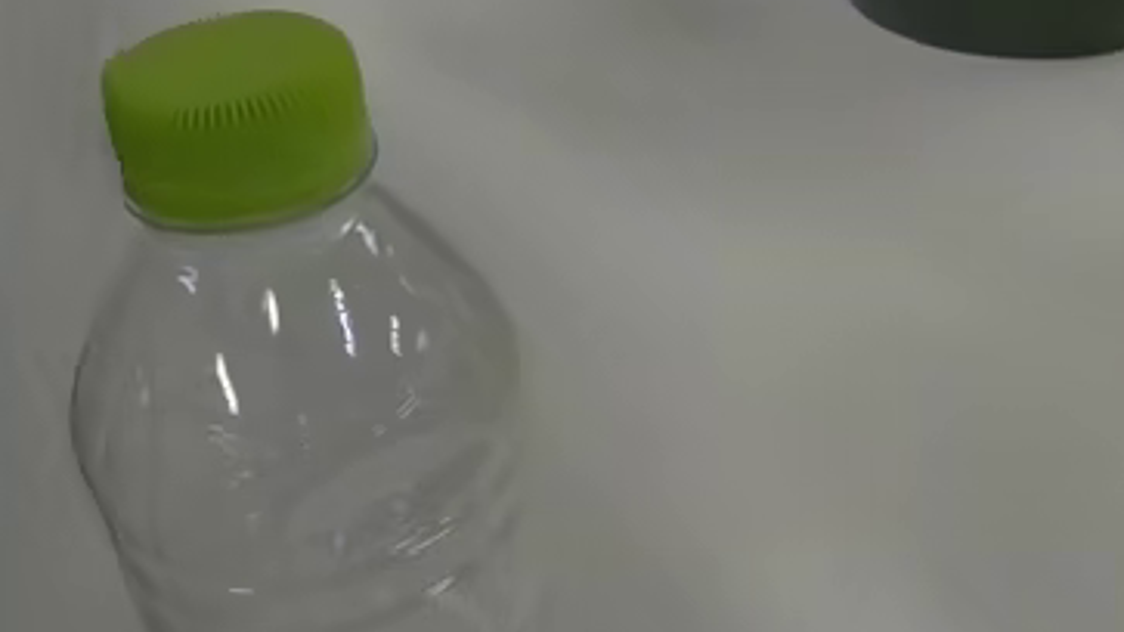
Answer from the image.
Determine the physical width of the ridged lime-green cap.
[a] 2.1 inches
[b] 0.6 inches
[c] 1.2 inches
[c] 1.2 inches
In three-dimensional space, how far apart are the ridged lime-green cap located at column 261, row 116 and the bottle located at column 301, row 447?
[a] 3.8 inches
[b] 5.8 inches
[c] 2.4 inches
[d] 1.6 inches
[d] 1.6 inches
